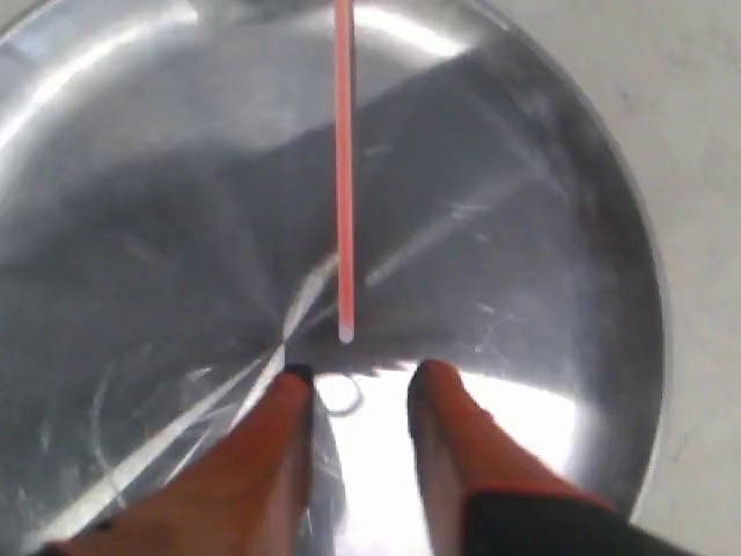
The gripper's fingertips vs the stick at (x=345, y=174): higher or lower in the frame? Lower.
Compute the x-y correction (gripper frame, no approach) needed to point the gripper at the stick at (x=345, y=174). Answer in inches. Left: 0.3 inches; up: 1.2 inches.
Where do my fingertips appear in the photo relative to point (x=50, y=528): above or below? Above.
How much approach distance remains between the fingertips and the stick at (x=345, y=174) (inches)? 3.5 inches.
